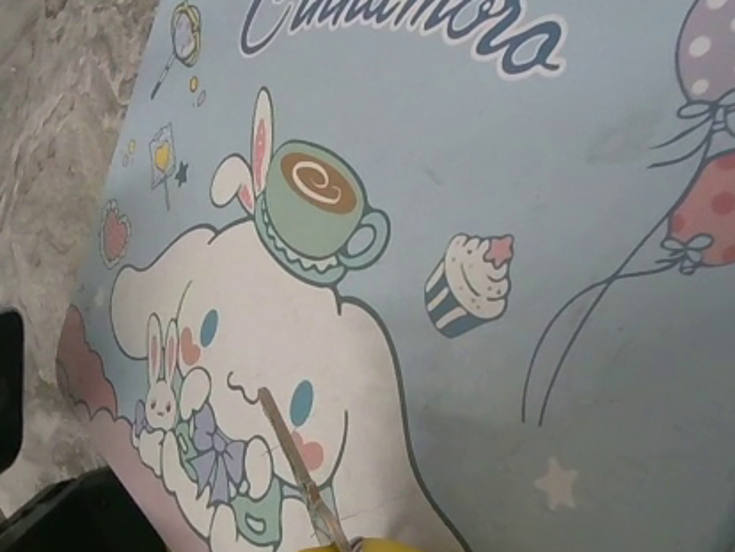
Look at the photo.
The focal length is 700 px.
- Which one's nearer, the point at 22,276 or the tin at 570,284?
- The tin at 570,284.
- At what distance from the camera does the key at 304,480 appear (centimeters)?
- 11.1 cm.
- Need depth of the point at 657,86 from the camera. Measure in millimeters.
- 92 mm.
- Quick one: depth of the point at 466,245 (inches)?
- 4.2 in.
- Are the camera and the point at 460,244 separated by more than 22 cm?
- No.
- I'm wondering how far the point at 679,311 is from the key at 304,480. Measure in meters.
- 0.062 m.
